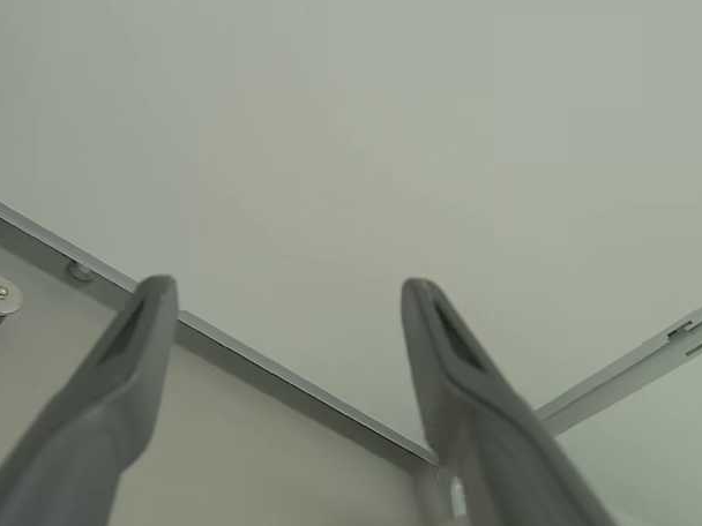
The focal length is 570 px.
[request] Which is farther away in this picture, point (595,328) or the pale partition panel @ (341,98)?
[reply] The farther one is point (595,328).
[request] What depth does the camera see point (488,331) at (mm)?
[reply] Roughly 807 millimeters from the viewpoint.
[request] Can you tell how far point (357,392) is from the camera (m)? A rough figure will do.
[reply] Approximately 0.86 meters.
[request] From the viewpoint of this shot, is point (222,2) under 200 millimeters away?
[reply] No.
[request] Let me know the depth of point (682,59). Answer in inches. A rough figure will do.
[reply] 24 inches from the camera.
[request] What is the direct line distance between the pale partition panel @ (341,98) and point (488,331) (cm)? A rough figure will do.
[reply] About 40 centimeters apart.
